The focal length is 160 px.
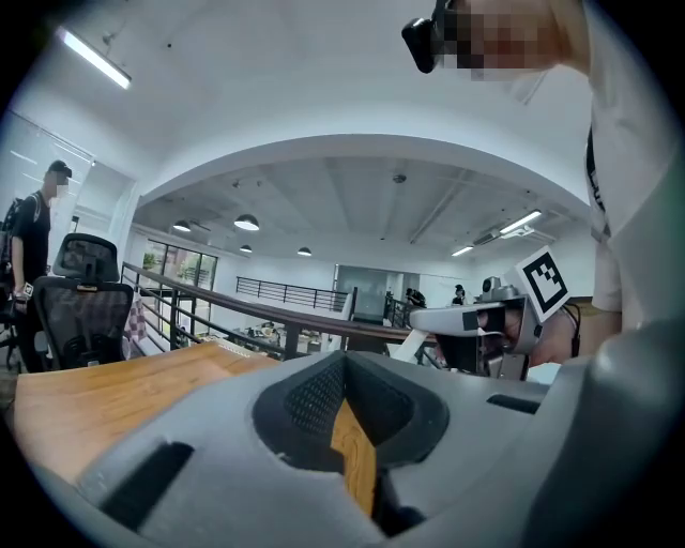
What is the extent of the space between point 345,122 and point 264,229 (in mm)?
7201

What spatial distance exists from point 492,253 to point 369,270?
5291 mm

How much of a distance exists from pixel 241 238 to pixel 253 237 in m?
0.59

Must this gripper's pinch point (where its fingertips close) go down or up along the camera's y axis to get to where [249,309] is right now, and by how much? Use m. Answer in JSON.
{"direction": "down", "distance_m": 0.181}

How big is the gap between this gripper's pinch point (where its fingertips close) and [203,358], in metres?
0.88

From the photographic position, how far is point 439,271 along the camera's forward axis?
6.47 meters

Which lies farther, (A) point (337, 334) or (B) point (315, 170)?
(B) point (315, 170)

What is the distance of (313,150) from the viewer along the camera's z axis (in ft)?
3.58

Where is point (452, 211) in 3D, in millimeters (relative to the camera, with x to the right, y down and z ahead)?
(2952, -1664, 3747)

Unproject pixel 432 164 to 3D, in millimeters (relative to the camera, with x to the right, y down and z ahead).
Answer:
(1734, -2101, 2548)

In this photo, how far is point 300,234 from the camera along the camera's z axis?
740.4 centimetres

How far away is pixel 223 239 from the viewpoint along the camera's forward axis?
5.20 meters

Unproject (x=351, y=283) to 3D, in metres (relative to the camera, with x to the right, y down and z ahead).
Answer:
(0.382, 0.477, 7.314)

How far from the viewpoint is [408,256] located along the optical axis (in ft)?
21.99

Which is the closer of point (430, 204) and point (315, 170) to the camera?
point (315, 170)

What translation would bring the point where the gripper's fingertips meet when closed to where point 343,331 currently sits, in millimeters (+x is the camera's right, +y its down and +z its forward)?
(-9, 252, 700)

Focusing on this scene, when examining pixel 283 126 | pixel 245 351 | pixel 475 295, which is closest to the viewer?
pixel 245 351

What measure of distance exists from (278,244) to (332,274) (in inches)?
121.05

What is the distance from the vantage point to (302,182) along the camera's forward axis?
147.80 inches

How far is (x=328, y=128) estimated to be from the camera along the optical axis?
93.9cm

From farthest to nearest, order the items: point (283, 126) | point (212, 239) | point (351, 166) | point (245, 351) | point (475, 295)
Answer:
point (475, 295) > point (212, 239) > point (351, 166) > point (283, 126) > point (245, 351)

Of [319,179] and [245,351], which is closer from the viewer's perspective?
[245,351]

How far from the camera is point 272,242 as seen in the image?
25.023ft

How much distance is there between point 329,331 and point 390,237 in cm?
653.1

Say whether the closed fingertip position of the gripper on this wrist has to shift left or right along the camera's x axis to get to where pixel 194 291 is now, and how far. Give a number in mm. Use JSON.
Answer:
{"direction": "left", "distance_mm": 1221}

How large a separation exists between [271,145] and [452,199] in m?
3.98

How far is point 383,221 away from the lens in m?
5.41
